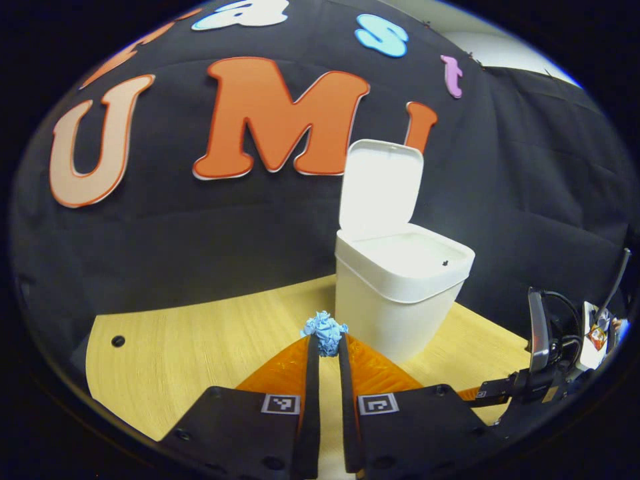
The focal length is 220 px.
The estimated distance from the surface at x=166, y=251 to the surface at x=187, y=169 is 7.9 inches.
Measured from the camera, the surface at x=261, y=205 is 17.2 inches away.
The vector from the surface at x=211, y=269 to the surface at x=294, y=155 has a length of 13.6 inches.
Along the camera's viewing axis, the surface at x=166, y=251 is 14.6 inches out.
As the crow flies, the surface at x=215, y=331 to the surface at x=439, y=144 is 36.9 inches.
